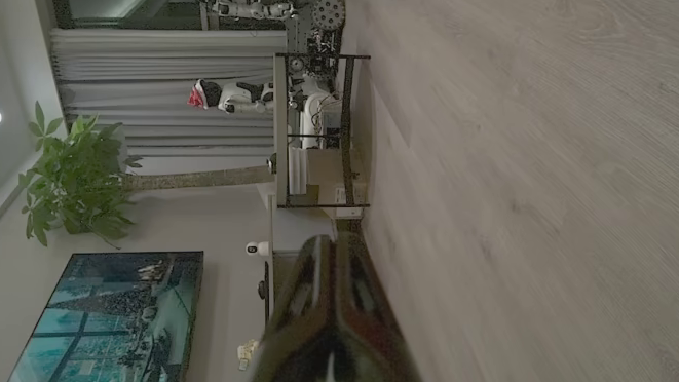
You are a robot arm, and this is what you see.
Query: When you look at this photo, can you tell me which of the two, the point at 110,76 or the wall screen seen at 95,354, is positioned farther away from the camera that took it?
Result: the point at 110,76
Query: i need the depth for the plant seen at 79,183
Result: 10.3ft
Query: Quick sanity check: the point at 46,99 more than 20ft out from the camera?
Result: no
